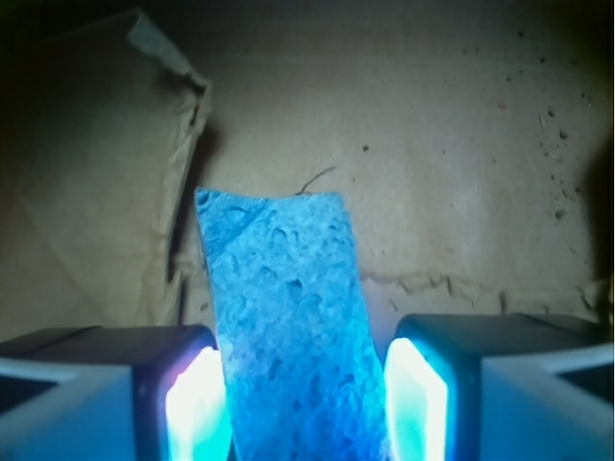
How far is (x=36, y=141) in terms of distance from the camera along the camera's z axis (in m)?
0.077

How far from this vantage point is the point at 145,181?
0.243ft

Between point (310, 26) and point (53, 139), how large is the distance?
0.075 m

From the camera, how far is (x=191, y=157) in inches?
2.97

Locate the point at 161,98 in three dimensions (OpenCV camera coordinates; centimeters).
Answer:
(-3.2, -3.3, 7.6)

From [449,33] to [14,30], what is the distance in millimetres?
125

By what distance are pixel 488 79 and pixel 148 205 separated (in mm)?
94

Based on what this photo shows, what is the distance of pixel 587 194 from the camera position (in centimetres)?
7.5

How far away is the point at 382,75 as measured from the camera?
82mm

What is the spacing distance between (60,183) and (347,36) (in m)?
0.084

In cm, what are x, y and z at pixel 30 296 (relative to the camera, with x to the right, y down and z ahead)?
(-6.1, 1.4, 6.9)

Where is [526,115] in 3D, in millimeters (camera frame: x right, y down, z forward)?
(62, -32, 79)

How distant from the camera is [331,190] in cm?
7.6

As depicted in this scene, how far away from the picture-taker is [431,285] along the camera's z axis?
71 mm

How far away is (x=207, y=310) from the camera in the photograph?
0.228 ft

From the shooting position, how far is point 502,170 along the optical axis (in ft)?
0.251

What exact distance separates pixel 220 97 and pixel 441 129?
5.7cm

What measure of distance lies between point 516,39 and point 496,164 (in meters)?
0.041
